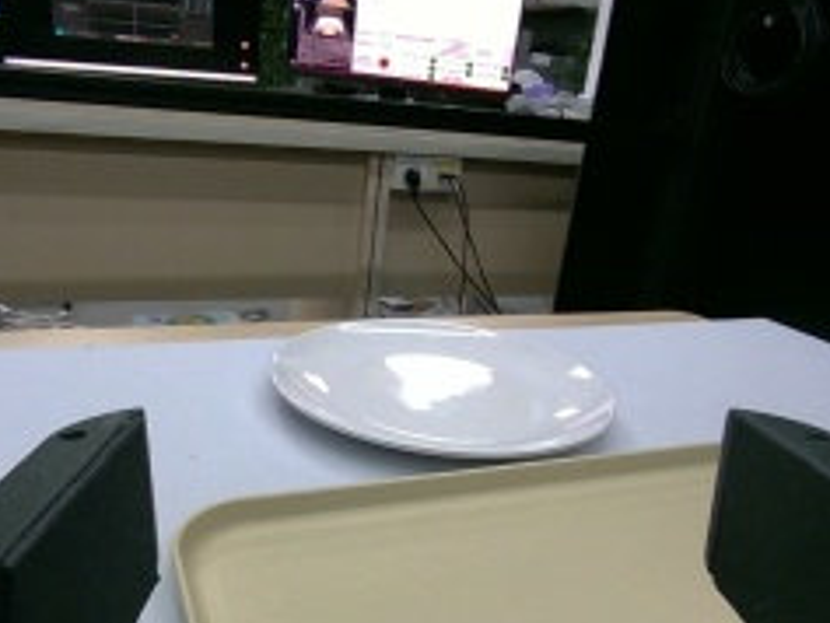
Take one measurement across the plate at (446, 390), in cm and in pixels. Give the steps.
True size ≈ 19.7 cm
Edge pixels: (273, 370), (614, 407)
Apparent size = √((614 - 273)² + (407 - 370)²) = 343 px
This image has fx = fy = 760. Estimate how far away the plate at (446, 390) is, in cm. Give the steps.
Depth = focal length × true size / apparent size = 760 × 19.7 / 343 = 43.7 cm
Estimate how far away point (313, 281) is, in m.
1.62
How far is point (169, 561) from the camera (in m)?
0.28
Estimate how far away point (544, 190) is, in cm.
169.3
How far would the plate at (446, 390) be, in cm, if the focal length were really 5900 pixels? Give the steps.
Depth = focal length × true size / apparent size = 5900 × 19.7 / 343 = 338.9 cm
